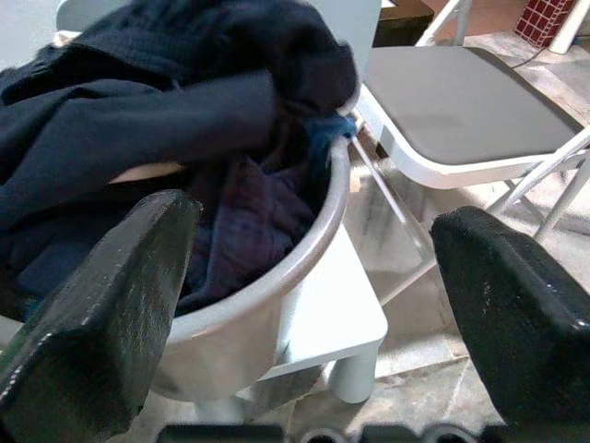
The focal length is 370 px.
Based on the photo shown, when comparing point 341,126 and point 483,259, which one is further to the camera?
point 341,126

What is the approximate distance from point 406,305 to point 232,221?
74.5 centimetres

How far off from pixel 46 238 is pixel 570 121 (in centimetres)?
78.2

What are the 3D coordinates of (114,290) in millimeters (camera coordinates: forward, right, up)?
(61, -30, -12)

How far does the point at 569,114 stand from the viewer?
0.665 metres

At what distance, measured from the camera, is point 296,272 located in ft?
0.673

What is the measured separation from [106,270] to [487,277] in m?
0.073

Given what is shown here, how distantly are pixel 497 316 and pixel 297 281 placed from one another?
0.142 m

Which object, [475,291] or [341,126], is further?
[341,126]

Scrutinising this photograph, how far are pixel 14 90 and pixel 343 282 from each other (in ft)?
1.597

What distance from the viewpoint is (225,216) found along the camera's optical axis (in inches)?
8.47

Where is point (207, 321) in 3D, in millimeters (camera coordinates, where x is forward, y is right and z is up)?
(178, -43, -49)

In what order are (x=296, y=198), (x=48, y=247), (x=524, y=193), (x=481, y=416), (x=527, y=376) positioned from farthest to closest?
(x=481, y=416) > (x=524, y=193) > (x=296, y=198) > (x=48, y=247) > (x=527, y=376)

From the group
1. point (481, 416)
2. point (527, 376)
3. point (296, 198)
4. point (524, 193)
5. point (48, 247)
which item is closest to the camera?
point (527, 376)

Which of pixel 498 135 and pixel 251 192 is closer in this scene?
pixel 251 192

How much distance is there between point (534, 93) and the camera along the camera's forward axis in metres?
0.706

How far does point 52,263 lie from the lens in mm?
187

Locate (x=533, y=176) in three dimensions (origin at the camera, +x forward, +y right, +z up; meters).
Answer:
(0.575, 0.366, 0.065)

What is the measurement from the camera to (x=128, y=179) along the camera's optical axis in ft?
0.613

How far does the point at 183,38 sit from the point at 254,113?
0.062 m

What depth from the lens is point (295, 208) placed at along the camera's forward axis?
0.246 meters

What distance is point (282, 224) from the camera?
0.236m

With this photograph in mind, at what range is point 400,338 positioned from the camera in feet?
2.713
